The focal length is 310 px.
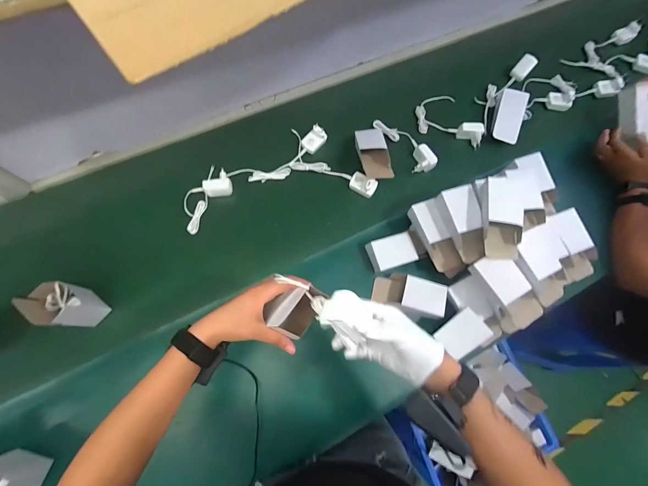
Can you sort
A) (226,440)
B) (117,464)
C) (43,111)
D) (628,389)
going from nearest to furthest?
(117,464), (43,111), (226,440), (628,389)

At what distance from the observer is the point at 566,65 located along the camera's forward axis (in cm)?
90.9

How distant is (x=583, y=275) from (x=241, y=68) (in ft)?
2.948

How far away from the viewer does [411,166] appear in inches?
29.91

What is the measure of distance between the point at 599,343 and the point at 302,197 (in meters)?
1.141

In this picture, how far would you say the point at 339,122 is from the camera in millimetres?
793

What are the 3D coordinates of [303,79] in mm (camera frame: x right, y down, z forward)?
(-55, -428, 807)

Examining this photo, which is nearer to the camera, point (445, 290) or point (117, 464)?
point (117, 464)

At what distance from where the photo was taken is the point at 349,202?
2.601 ft

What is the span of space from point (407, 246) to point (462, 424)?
0.387m

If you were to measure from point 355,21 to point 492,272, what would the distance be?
666 mm

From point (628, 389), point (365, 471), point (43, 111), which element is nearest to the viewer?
point (365, 471)

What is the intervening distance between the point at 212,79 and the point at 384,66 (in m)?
0.460

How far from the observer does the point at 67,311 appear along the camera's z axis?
0.532m

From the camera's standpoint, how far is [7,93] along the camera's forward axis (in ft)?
1.649

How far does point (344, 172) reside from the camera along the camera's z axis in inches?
30.00

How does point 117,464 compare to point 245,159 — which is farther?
point 245,159

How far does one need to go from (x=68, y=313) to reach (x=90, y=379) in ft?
0.492

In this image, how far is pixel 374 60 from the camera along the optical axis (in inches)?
33.71

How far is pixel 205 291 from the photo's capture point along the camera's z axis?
2.482ft

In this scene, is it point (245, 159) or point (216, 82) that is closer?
point (216, 82)

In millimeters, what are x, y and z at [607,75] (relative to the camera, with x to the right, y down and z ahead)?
(831, -491, 903)

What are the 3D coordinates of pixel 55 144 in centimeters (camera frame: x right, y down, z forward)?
(-55.3, -20.2, 63.5)
